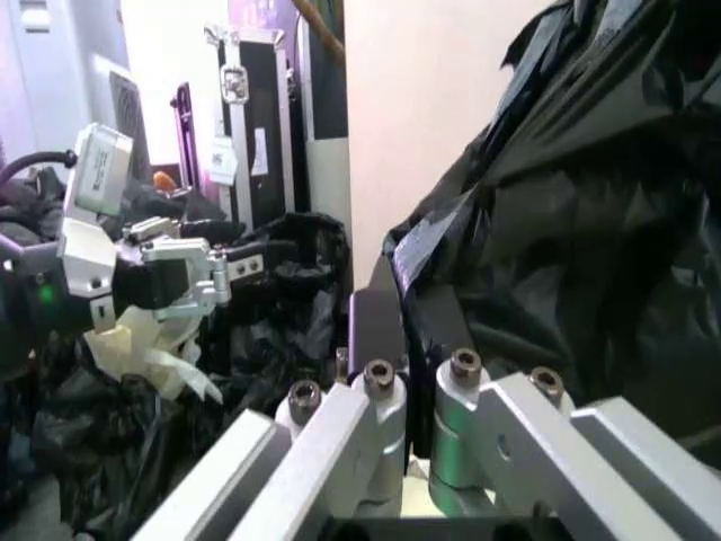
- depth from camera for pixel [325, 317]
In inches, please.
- 39.8 inches
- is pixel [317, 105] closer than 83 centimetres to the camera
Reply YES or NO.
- NO
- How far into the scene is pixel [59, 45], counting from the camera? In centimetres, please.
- 122.0 centimetres
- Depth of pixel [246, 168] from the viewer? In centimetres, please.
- 111.6 centimetres
